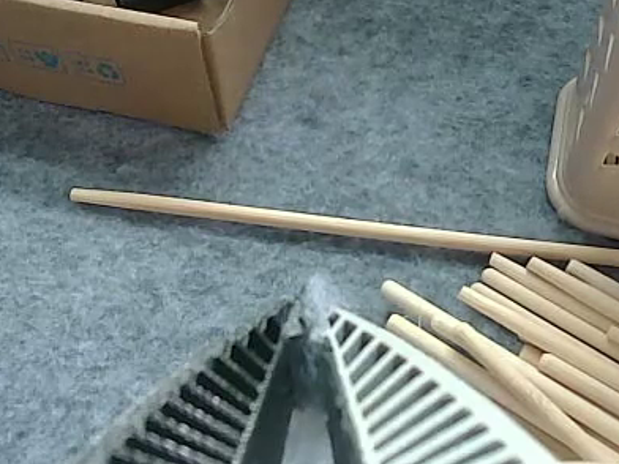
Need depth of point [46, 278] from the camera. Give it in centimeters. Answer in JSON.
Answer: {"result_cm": 23.7}
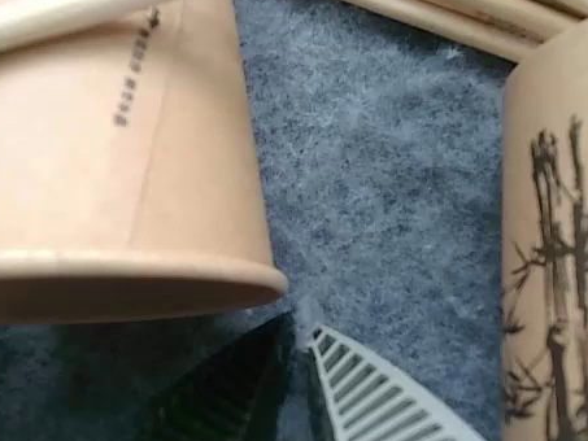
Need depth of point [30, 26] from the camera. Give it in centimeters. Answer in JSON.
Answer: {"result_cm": 7.7}
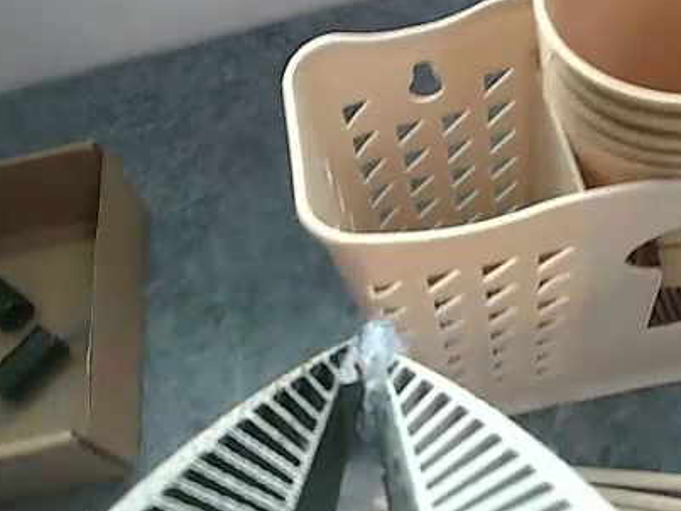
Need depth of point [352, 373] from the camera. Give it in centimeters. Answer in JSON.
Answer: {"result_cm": 12.7}
